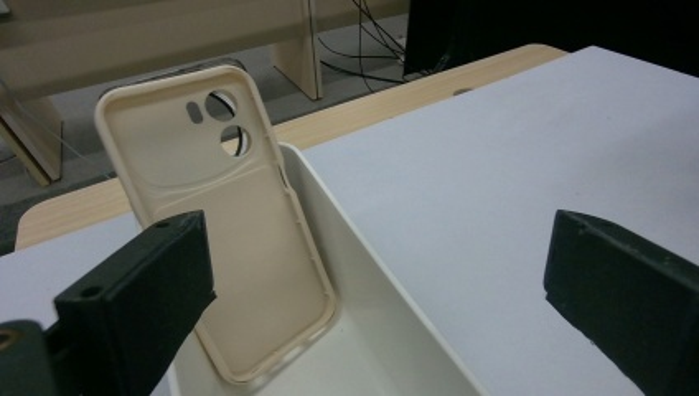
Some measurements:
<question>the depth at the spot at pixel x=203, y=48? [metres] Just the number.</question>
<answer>1.452</answer>
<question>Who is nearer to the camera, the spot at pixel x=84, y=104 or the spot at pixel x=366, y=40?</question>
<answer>spot at pixel x=84, y=104</answer>
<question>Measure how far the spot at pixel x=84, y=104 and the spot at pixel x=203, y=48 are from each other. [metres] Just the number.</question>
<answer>0.964</answer>
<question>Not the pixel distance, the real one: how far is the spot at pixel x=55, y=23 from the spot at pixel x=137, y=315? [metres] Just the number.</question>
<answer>1.560</answer>
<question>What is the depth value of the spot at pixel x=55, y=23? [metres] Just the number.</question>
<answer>1.169</answer>
